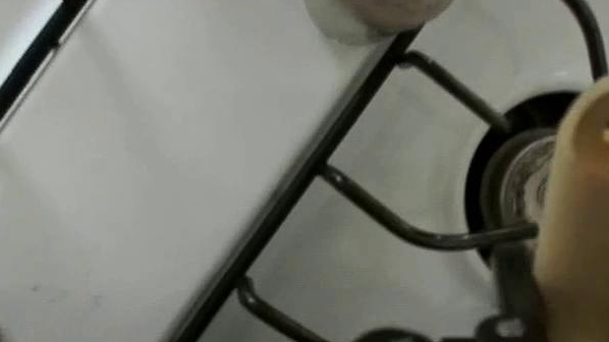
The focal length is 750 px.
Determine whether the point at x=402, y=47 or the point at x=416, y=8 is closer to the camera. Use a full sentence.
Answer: Between the point at x=416, y=8 and the point at x=402, y=47, the nearer to the camera turns out to be the point at x=416, y=8.
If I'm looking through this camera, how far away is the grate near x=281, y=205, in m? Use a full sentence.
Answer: From where the picture was taken, the grate near x=281, y=205 is about 0.319 metres away.
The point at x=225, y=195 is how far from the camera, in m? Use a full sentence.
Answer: The range from the camera to the point at x=225, y=195 is 0.316 metres.
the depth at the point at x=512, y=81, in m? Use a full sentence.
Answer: The z-distance from the camera to the point at x=512, y=81 is 0.340 metres.
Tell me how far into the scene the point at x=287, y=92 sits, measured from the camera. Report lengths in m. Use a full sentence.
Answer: The scene depth at the point at x=287, y=92 is 0.314 metres.
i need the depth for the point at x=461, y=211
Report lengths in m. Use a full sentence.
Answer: From the viewpoint of this photo, the point at x=461, y=211 is 0.346 metres away.
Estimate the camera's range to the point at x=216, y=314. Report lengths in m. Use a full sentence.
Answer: From where the picture was taken, the point at x=216, y=314 is about 0.323 metres away.
